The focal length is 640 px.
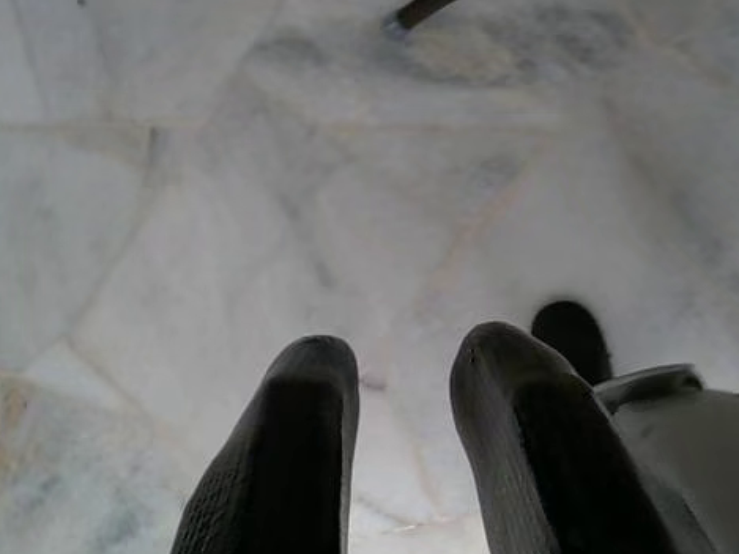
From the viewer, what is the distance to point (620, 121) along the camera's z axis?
651 millimetres

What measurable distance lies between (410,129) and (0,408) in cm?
64.2

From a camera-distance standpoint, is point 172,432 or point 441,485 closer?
point 441,485

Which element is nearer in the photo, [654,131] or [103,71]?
[654,131]

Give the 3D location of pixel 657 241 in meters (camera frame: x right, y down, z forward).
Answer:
(0.279, -0.034, 0.640)

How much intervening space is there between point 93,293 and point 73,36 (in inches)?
12.99

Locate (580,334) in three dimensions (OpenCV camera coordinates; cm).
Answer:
(21.0, 5.8, 65.2)

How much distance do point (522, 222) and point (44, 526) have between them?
709 millimetres

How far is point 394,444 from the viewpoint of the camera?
2.301 feet

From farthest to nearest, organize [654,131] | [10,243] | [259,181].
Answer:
[10,243], [259,181], [654,131]

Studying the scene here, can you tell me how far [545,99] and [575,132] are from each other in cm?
4.5

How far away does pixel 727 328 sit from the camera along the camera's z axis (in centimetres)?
62.4

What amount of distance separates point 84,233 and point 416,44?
1.533ft

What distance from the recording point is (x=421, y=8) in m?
0.660

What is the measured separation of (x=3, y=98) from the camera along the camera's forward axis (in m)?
0.862

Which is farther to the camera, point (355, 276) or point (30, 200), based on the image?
point (30, 200)

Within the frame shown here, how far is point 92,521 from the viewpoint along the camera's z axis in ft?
2.652

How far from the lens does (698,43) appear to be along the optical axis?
637mm

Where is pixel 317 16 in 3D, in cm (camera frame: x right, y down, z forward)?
(-5.8, -28.9, 74.1)

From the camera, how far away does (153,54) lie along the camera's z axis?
809 mm

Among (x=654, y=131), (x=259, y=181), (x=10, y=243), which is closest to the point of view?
(x=654, y=131)

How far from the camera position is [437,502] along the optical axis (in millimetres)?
688

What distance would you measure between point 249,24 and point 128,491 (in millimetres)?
582
